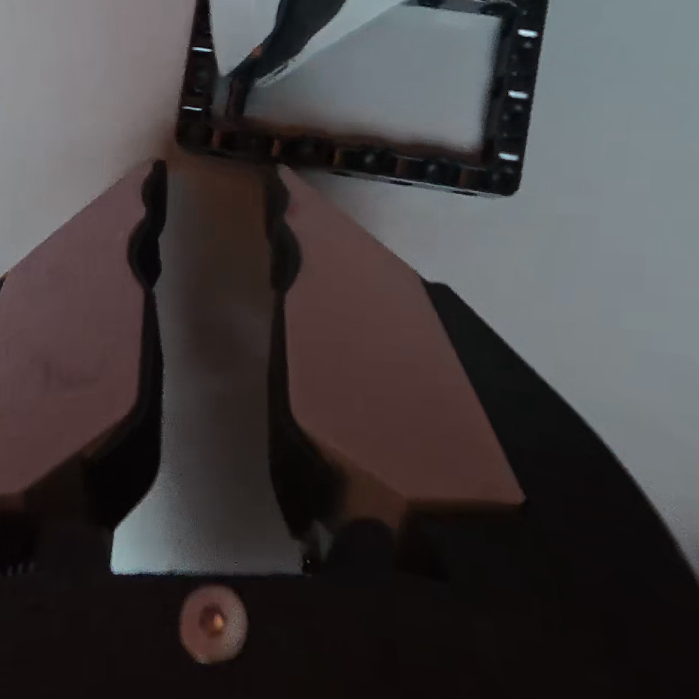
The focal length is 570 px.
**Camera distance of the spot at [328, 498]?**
3.0 inches

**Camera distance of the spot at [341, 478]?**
2.9 inches

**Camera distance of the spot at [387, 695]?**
2.2 inches

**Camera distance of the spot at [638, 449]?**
6.9 inches

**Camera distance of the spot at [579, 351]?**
6.6 inches

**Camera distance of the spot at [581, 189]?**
6.4 inches

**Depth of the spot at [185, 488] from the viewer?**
6.2 inches

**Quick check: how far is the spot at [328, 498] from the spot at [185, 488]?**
3.7 inches

